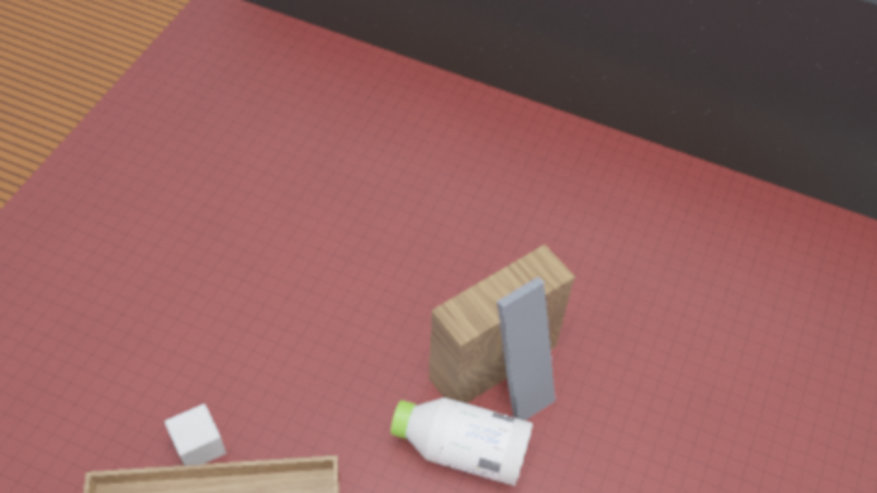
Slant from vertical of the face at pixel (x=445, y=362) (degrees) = 0
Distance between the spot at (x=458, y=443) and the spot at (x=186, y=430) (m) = 0.227
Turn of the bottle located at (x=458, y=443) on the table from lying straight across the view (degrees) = 17
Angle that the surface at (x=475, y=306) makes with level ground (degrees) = 0
